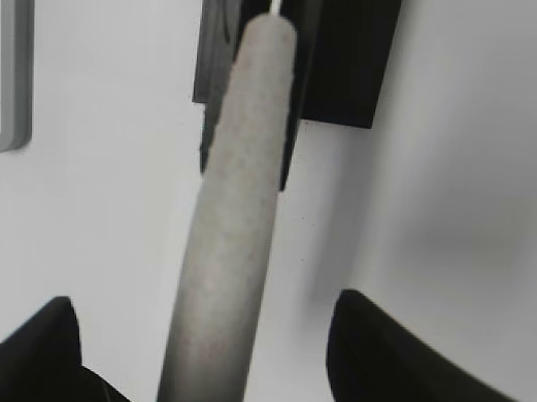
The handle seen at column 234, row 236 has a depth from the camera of 9.3 cm.
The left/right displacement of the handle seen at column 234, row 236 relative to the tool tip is 0.5 cm to the right.
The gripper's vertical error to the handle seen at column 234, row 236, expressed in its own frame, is 3.3 cm up.
